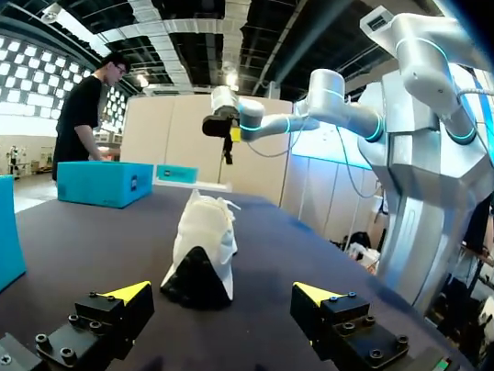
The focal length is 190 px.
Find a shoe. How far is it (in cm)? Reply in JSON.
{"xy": [197, 281], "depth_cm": 20.0}
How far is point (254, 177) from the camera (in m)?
2.38
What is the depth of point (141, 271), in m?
0.26
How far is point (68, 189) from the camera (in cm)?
52.6
